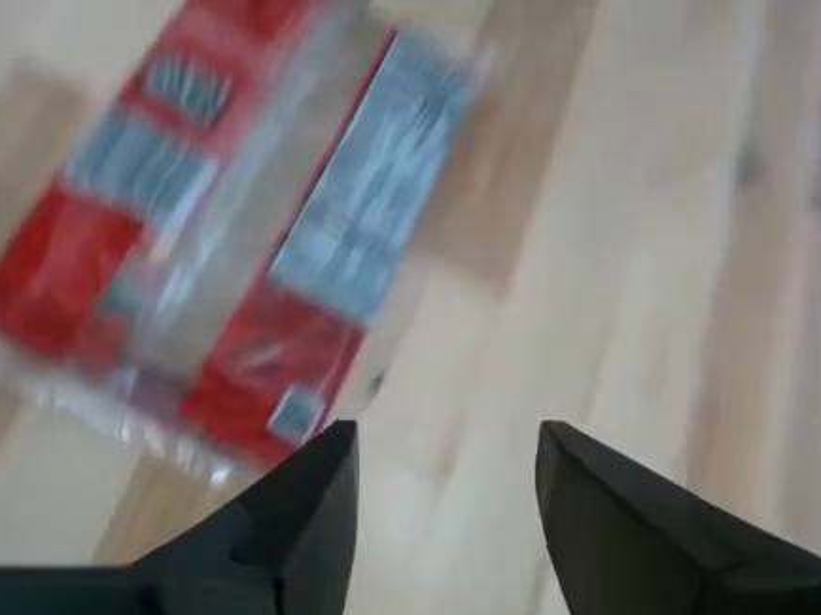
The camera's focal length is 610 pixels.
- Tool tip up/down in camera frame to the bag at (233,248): up
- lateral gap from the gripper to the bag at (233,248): 6 cm to the left
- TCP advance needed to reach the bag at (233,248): 8 cm
